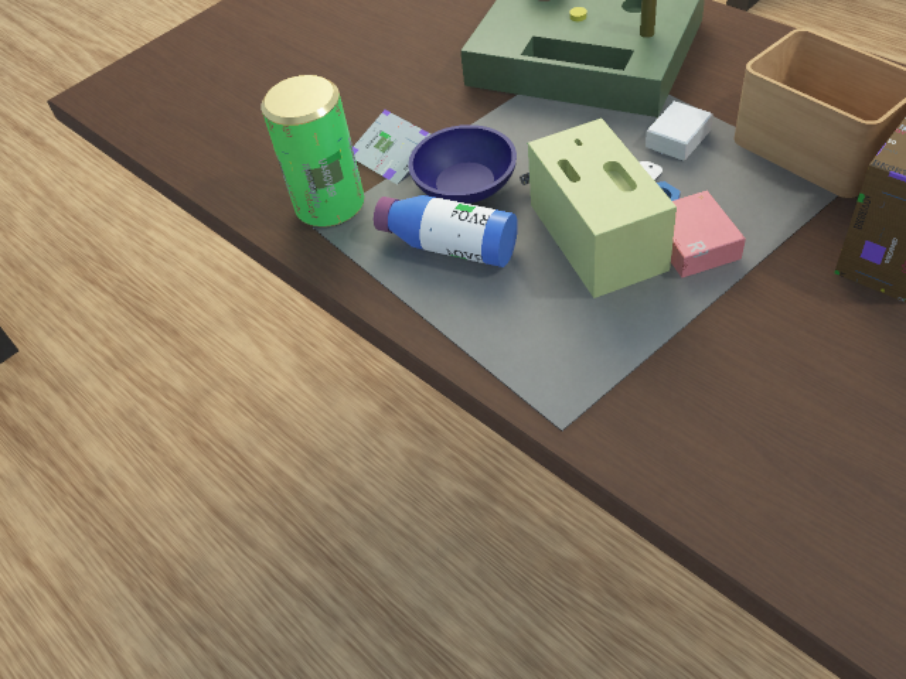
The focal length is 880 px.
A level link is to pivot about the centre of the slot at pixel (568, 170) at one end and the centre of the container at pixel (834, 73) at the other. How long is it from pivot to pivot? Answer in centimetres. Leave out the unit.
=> 24.7
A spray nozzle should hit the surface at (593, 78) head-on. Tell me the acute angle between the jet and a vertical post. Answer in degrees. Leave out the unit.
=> 89
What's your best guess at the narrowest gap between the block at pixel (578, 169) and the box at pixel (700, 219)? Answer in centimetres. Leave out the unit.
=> 0.5
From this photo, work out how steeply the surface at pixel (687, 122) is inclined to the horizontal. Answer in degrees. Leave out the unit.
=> 0
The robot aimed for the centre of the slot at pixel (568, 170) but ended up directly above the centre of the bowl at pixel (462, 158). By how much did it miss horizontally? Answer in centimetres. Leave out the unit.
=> 11.8
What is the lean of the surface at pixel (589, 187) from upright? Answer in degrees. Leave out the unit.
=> 90
